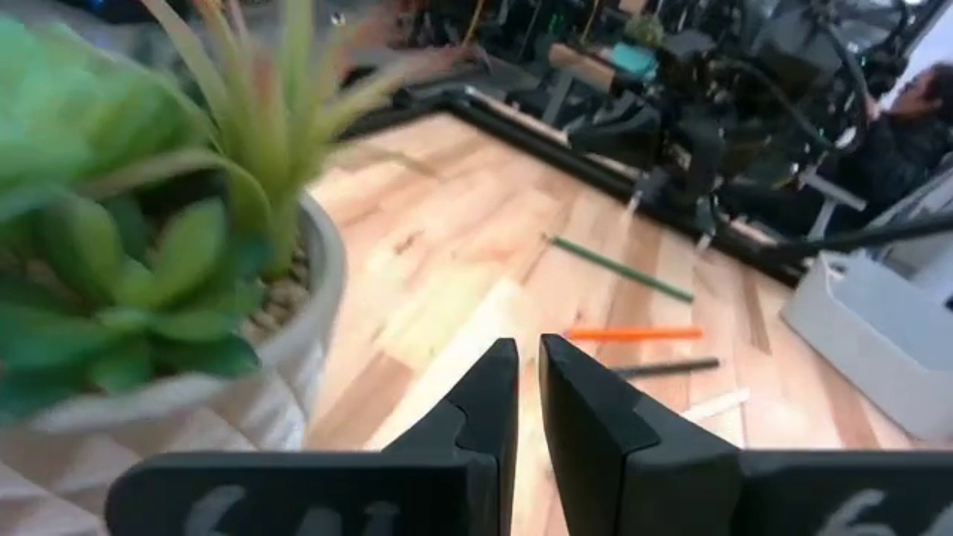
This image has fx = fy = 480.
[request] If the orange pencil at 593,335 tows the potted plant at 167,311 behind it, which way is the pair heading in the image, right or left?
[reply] right
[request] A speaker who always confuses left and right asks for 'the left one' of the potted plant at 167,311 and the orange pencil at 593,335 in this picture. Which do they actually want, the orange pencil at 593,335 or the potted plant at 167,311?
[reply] the orange pencil
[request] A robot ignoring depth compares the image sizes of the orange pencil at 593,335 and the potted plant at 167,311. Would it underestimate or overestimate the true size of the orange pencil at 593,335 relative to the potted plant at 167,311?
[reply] underestimate
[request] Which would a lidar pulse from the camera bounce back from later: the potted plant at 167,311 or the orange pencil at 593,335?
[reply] the orange pencil
